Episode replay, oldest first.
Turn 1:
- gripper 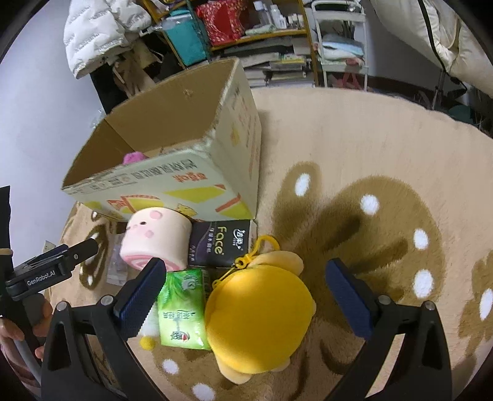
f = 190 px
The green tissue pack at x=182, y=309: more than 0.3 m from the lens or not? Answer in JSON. {"result": false}
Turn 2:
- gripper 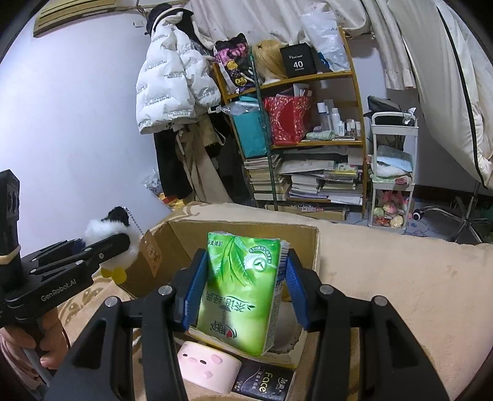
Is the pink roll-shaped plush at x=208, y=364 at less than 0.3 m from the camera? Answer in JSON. {"result": true}
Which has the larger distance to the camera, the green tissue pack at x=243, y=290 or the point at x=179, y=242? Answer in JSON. {"result": "point at x=179, y=242"}
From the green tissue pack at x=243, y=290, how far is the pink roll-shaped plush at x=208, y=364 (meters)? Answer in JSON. {"result_m": 0.13}
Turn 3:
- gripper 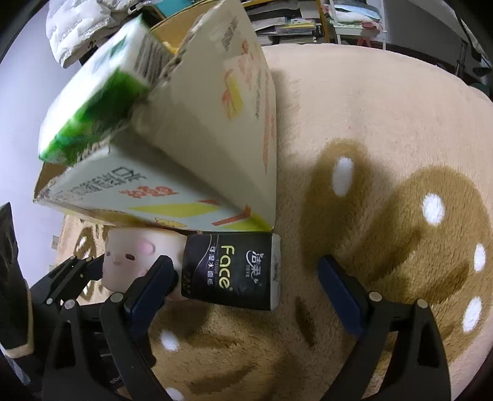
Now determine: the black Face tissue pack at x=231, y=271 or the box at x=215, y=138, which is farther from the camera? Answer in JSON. {"result": "black Face tissue pack"}
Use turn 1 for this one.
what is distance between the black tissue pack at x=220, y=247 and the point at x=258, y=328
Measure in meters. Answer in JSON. {"result_m": 0.08}
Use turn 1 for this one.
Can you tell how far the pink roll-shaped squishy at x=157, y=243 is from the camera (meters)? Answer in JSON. {"result_m": 0.15}
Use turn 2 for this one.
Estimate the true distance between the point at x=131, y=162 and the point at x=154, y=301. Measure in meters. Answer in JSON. {"result_m": 1.28}
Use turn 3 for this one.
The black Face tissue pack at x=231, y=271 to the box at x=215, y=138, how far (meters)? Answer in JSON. {"result_m": 0.08}
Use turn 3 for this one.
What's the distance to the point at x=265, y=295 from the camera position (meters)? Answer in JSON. {"result_m": 0.09}
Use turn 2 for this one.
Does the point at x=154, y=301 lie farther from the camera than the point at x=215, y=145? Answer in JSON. {"result": false}
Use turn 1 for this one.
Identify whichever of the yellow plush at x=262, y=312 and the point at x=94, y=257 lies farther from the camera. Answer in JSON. {"result": "point at x=94, y=257"}
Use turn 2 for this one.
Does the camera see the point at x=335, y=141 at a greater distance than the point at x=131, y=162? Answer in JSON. {"result": false}
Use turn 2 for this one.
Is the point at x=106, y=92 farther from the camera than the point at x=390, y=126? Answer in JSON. {"result": true}
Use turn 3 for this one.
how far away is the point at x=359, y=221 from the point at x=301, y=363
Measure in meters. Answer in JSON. {"result_m": 0.10}
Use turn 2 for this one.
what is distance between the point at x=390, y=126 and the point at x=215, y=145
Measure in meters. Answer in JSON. {"result_m": 0.97}
